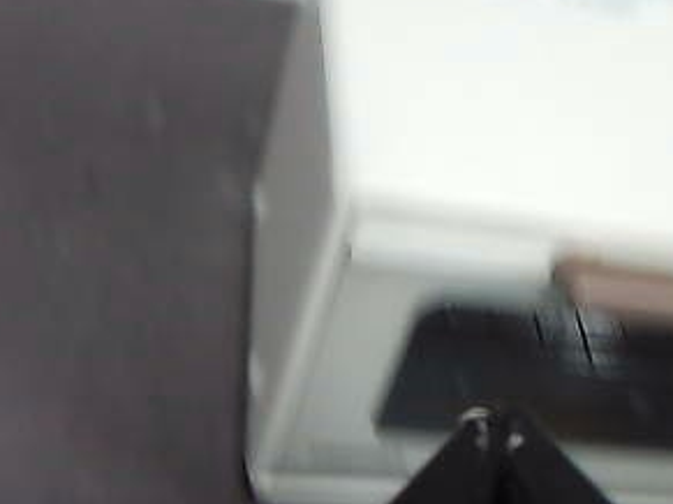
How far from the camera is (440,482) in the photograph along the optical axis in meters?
0.108

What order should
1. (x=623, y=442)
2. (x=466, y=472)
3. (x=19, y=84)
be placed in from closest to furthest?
(x=466, y=472) → (x=623, y=442) → (x=19, y=84)

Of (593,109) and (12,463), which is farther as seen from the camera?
(12,463)

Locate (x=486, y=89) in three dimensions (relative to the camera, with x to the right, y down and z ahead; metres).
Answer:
(0.058, -0.064, 0.407)

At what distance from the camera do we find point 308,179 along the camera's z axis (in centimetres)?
41.0

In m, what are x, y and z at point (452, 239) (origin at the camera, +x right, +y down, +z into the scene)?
(0.039, -0.004, 0.359)

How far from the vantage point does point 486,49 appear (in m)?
0.431

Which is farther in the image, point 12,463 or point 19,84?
point 19,84

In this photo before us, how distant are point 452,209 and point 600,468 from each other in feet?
0.585

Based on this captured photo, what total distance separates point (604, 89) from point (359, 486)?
0.661ft

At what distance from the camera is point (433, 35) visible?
1.408 feet

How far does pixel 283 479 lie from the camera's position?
461mm

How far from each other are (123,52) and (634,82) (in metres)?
0.391

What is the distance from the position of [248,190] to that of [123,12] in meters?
0.197

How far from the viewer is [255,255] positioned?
0.563 metres

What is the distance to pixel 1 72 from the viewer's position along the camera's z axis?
2.209ft

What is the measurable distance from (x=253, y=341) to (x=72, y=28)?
12.47 inches

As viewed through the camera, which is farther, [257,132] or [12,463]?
[257,132]

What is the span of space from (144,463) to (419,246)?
19.4cm

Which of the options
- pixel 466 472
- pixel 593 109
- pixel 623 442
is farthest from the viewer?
pixel 623 442

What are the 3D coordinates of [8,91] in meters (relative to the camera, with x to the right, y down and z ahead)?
(-0.192, -0.096, 0.660)

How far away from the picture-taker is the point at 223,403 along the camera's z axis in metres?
0.520

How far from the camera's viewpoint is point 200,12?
781mm
